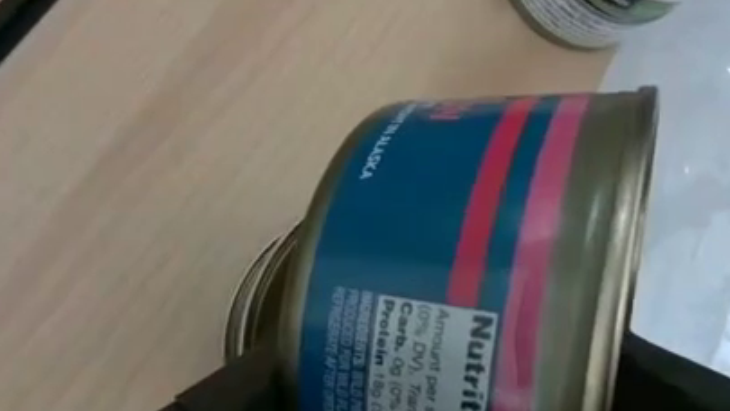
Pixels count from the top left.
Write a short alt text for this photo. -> Close-up of a tilted metal food tin with a colourful label above a light wooden surface.
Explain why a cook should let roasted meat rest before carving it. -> Resting lets the juices settle back into the meat, so less runs out when it is cut.
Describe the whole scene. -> A metal food tin with a blue and pink label lies tilted in the foreground, with part of its nutrition panel showing. Behind it is a pale wood-grain surface, with a white area on the right and part of another round container at the top right. Dark shapes, probably the gripper's fingers, show at the bottom edge.
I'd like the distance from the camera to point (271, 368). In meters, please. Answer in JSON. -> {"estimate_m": 0.085}
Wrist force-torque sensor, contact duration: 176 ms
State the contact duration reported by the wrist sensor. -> 176 ms
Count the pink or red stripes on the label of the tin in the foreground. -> There are two stripes.
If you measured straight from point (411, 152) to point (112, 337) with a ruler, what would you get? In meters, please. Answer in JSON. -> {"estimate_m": 0.164}
